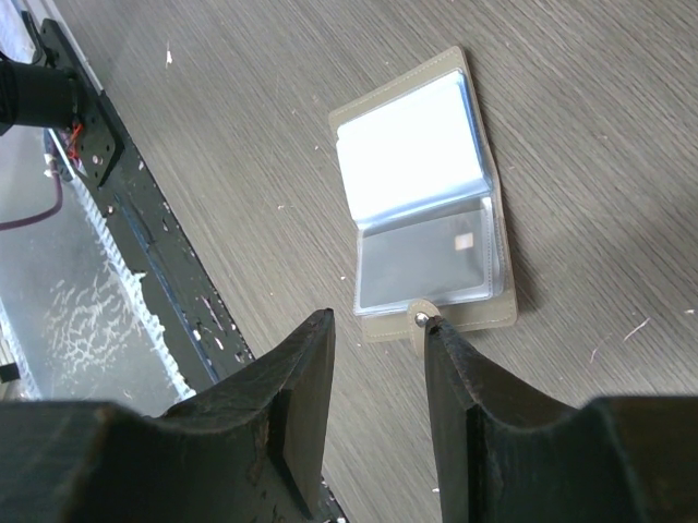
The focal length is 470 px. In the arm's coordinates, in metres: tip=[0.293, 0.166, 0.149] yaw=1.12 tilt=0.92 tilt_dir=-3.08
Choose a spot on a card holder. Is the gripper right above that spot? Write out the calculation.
Card holder: pixel (425, 202)
Going straight down, the gripper lands at: (496, 282)
Error right in the image ≈ -0.051 m
Error up in the image ≈ 0.042 m
Image right, in the arm's axes = (cos(yaw), sin(yaw)) = (cos(1.12), sin(1.12)) = (0.436, 0.900)
Image up, in the arm's axes = (-sin(yaw), cos(yaw)) = (-0.900, 0.436)
Move = error right × image right + error up × image up = -0.051 × (0.436, 0.900) + 0.042 × (-0.900, 0.436) = (-0.060, -0.028) m
New position = tip + move = (0.293, 0.166) + (-0.060, -0.028) = (0.233, 0.138) m
Distance to move = √((-0.060)² + (-0.028)²) = 0.066 m
Lined up (within 0.02 m)? 0.066 ≥ 0.02, so no
